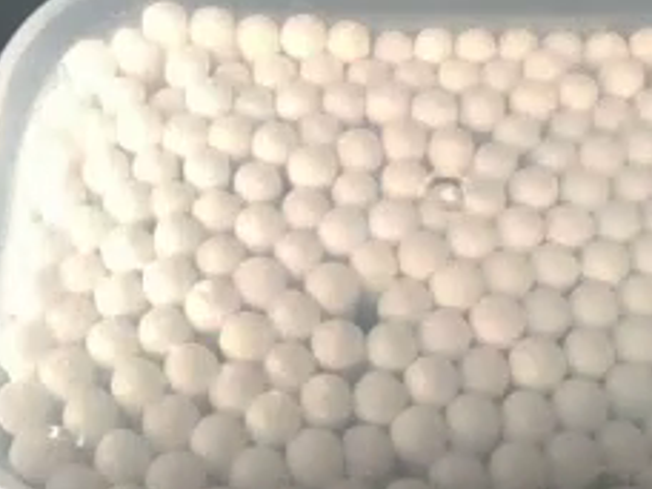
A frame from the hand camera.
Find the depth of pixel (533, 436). Seen from the camera, pixel (533, 436) lies at a depth of 82 millimetres.
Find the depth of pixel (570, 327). Seen from the camera, pixel (570, 327) lies at a depth of 88 millimetres.
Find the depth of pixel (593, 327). Seen from the camera, pixel (593, 327) lies at a depth of 88 millimetres.
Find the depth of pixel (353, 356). Seen from the camera, pixel (353, 356) lies at a depth of 86 millimetres.
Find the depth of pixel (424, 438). Seen from the camera, pixel (424, 438) lies at a depth of 81 millimetres.
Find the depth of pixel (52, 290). Seen from the camera, pixel (52, 290) lies at a depth of 91 millimetres.
